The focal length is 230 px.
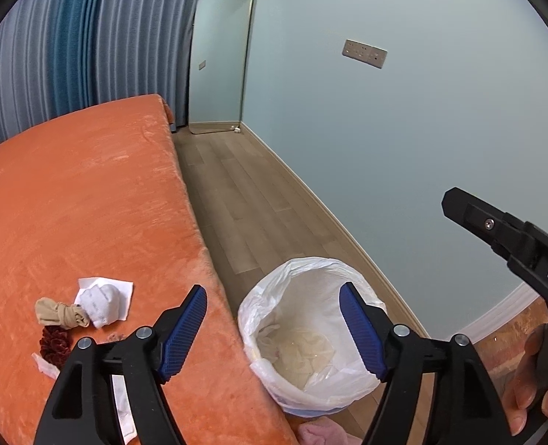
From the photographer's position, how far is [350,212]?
3.717ft

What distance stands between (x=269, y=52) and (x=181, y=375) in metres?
1.85

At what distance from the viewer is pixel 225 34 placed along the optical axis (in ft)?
4.58

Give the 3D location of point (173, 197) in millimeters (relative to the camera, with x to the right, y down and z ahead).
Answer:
(-242, -60, 506)

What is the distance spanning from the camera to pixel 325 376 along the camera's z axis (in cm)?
41.0

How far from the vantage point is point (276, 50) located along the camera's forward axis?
1279mm

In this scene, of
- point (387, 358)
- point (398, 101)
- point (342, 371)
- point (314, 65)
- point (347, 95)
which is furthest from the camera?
point (314, 65)

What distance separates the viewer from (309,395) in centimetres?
22.8

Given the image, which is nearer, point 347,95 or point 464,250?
point 464,250

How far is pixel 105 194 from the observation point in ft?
1.50

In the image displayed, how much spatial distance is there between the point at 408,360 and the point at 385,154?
975 mm

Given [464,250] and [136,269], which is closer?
[136,269]

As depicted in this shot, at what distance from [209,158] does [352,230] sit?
109.3cm

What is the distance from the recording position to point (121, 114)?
2.728 ft

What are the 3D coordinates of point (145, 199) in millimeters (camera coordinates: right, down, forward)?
(-301, -56, 472)

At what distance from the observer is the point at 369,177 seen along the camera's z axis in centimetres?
97.5

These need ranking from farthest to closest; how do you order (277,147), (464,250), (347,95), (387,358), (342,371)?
(277,147), (347,95), (464,250), (342,371), (387,358)

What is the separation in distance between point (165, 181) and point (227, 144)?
4.384 feet

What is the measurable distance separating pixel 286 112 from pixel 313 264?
1281 millimetres

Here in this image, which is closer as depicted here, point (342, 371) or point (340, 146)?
point (342, 371)

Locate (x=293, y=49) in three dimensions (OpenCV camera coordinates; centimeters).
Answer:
(12.9, -109.8, 113.5)

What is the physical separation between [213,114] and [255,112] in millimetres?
427

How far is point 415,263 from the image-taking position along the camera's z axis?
84.2 centimetres
